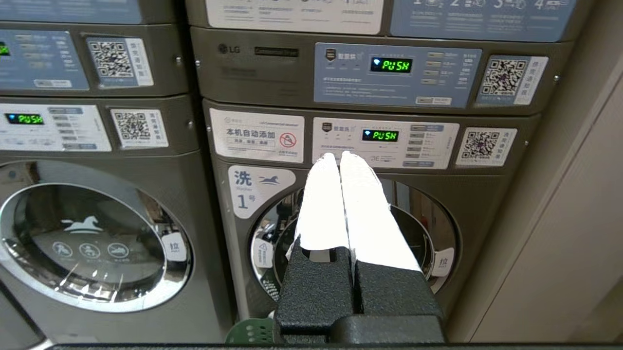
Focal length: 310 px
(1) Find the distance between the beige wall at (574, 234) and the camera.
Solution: approx. 74.6 cm
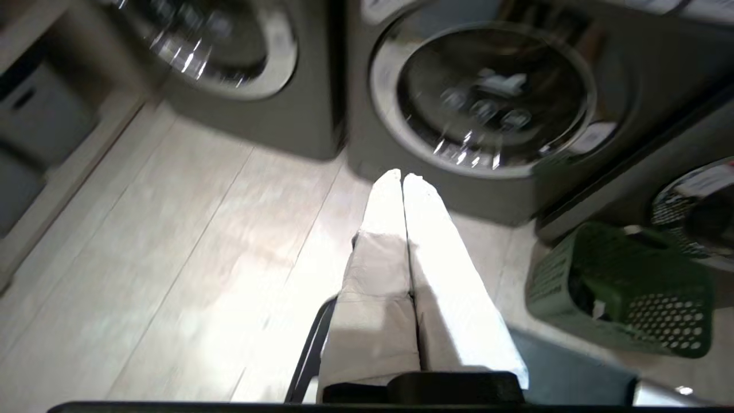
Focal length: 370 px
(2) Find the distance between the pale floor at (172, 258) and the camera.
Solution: approx. 120.3 cm
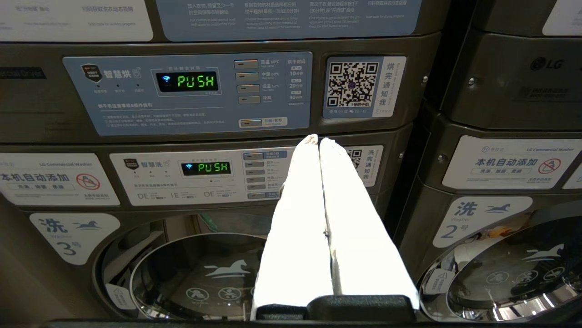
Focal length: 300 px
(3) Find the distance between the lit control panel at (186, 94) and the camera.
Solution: approx. 36.7 cm
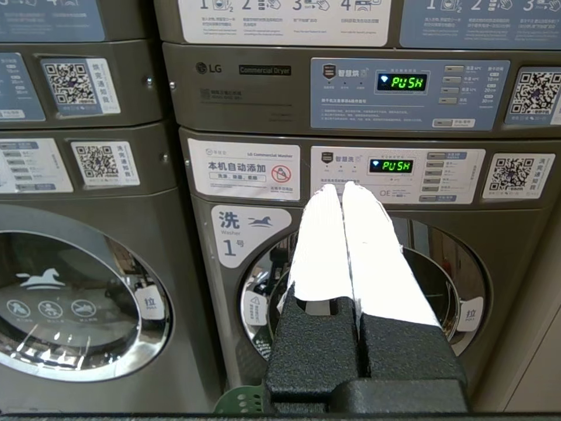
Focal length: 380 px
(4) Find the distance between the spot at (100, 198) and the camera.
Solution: approx. 73.1 cm
